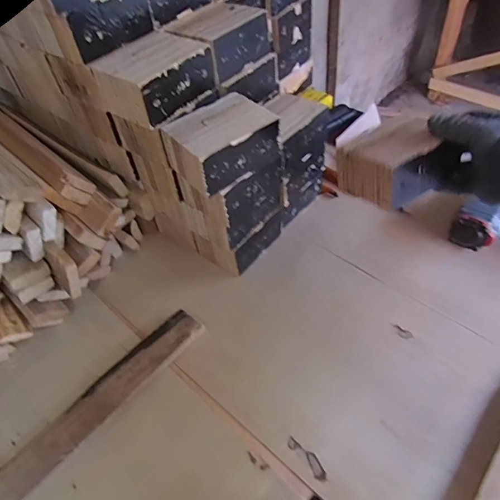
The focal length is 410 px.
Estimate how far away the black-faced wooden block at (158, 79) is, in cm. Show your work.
Opposite edges: (103, 104), (210, 50)
Physical size ≈ 15.6 cm
Size in the image = √((210 − 103)² + (104 − 50)²) = 120 px
Depth = focal length × physical size / size in the image = 410 × 15.6 / 120 = 53.3 cm
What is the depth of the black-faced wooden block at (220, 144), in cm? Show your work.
Opposite edges: (172, 169), (277, 115)
Physical size ≈ 15.0 cm
Size in the image = √((277 − 172)² + (169 − 115)²) = 118 px
Depth = focal length × physical size / size in the image = 410 × 15.0 / 118 = 52.1 cm
